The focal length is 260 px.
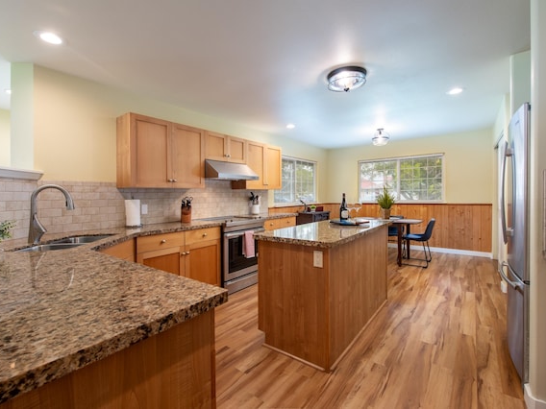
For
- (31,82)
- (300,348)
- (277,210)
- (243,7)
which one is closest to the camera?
(243,7)

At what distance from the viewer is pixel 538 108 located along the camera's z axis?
56.6 inches

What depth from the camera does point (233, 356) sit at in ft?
6.77

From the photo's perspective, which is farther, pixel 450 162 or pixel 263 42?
pixel 450 162

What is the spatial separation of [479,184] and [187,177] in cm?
529

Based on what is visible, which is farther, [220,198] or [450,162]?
[450,162]

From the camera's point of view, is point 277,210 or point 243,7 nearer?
point 243,7

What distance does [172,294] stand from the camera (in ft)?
2.70

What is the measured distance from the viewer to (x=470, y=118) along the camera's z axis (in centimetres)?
416

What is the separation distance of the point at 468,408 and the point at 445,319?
1.19 meters

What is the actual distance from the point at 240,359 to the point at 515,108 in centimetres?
315

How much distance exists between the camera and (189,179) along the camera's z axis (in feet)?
11.0

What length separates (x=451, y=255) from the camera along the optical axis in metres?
5.08

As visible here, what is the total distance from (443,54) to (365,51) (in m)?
0.69

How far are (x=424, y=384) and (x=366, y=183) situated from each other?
513 cm

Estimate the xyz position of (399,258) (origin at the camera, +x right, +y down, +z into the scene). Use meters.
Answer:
(2.15, 0.92, 4.44)

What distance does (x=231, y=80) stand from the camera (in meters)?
2.75

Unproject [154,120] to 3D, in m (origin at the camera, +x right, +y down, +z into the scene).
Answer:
(-1.33, -0.94, 2.99)

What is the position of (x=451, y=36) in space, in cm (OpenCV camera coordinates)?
(136, -129, 199)

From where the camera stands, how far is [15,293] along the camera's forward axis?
0.88m

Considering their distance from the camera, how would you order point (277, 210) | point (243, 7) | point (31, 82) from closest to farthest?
point (243, 7)
point (31, 82)
point (277, 210)

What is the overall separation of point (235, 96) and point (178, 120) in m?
0.94

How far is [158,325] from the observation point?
0.65 m
